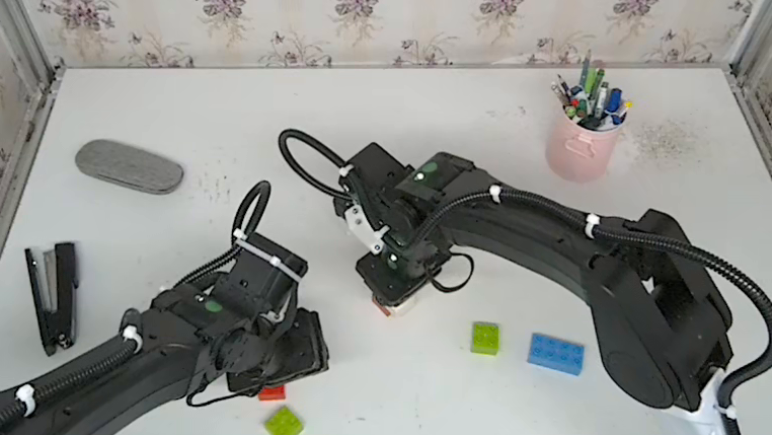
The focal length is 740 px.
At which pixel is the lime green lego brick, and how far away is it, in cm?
(284, 426), 84.0 cm
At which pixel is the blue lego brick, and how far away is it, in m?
(544, 350), 0.897 m
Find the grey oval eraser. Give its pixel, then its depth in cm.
(125, 163), 104.6 cm
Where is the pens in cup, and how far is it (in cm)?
(592, 104), 105.8 cm
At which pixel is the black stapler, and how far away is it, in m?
(55, 270), 0.955 m
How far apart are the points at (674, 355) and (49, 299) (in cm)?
74.6
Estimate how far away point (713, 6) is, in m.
1.186
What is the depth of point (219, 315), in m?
0.627
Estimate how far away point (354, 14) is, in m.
1.186
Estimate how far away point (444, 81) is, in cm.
124.1
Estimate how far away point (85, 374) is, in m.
0.510
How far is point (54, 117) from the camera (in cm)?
115.6
